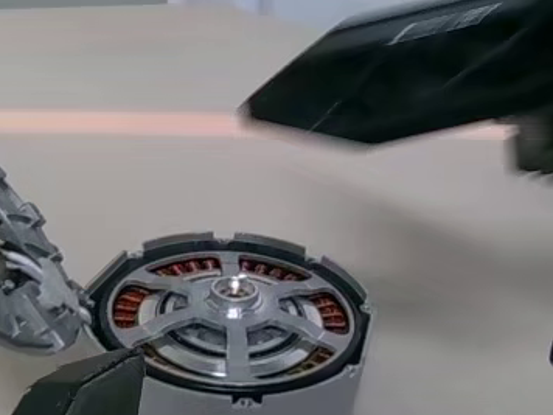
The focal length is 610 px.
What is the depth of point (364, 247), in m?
0.26
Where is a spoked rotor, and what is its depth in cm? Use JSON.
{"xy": [235, 305], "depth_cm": 16.8}
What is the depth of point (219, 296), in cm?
17.0
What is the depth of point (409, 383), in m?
0.19
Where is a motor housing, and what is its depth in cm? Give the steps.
Position in the image: (235, 381)
Endpoints: (106, 348), (365, 348)
Apparent span = 365 − 106 = 259 px
True span ≈ 6.8 cm
Depth = focal length × true span ÷ apparent span = 610 × 6.8 ÷ 259 = 16.0 cm
